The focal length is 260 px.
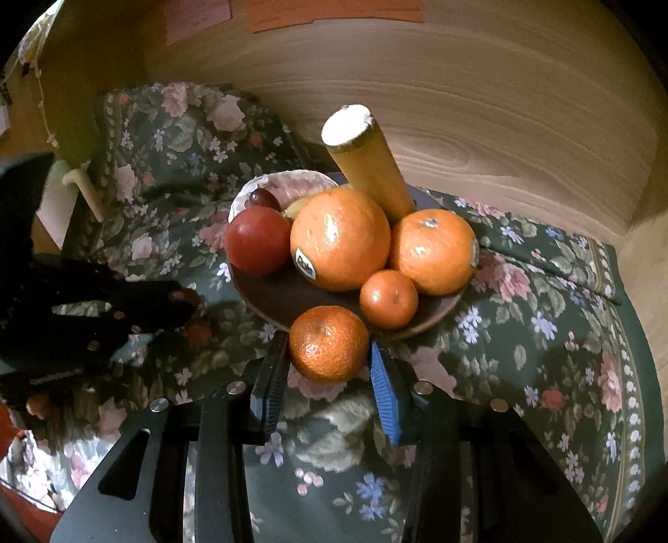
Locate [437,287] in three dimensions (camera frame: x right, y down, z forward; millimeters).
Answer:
(68, 7, 147)

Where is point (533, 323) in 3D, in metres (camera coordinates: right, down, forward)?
(0.161, 0.036, 0.151)

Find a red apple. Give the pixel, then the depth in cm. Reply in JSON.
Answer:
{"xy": [259, 240], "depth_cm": 15.7}

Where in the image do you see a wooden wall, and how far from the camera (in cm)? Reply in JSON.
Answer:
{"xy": [459, 105], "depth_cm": 19.4}

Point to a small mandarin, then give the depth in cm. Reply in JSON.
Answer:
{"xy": [388, 299], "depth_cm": 13.5}

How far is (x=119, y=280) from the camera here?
0.424 ft

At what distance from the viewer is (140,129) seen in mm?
214

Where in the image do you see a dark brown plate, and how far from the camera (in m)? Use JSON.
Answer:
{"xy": [292, 303], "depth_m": 0.169}

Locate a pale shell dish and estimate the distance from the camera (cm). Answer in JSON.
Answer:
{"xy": [300, 183], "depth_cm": 22.5}

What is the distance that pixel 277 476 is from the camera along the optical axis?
4.05 inches

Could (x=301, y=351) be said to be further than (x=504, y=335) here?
No

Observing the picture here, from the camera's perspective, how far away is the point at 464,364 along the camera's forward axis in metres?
0.141

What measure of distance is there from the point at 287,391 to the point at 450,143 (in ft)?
0.915

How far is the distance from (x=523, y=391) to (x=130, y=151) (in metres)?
0.460

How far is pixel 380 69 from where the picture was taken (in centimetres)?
20.1

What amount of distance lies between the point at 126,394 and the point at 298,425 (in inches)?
4.96

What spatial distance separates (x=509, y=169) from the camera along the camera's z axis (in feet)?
0.701

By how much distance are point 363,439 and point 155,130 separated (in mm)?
354

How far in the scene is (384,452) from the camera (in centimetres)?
11.0

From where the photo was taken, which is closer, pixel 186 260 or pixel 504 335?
pixel 504 335

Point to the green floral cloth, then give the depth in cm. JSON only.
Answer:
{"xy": [543, 334], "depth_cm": 14.3}

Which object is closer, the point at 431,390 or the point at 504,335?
the point at 431,390

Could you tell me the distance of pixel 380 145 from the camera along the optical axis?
0.132 metres
